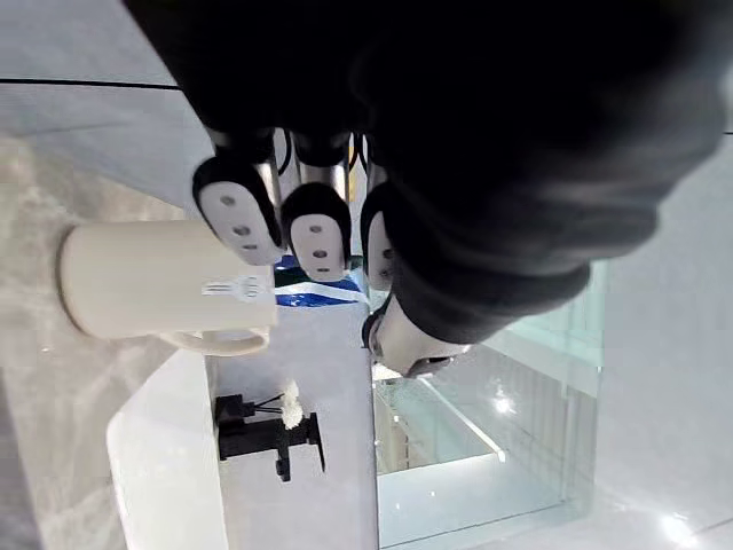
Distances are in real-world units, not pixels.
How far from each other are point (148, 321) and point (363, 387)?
562mm

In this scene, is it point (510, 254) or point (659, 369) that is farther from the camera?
point (659, 369)

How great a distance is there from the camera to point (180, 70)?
0.060m

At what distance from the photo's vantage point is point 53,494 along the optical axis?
162 mm

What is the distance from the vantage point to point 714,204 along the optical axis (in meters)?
0.947

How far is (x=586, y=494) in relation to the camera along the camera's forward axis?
40.60 inches

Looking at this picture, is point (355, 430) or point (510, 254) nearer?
point (510, 254)

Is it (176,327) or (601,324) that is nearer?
(176,327)

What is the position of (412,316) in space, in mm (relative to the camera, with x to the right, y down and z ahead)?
(11, 10, 108)

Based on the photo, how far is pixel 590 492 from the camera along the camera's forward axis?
1034mm

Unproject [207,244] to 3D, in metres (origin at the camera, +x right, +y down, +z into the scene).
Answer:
(-0.093, -0.022, 0.191)

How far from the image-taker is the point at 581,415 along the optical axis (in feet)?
3.276

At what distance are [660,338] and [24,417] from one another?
4.129 feet

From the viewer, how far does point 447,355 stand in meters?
0.132

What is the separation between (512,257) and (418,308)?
0.039 m

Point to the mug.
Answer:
[160, 282]

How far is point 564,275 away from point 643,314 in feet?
3.673

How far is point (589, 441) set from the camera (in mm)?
1017
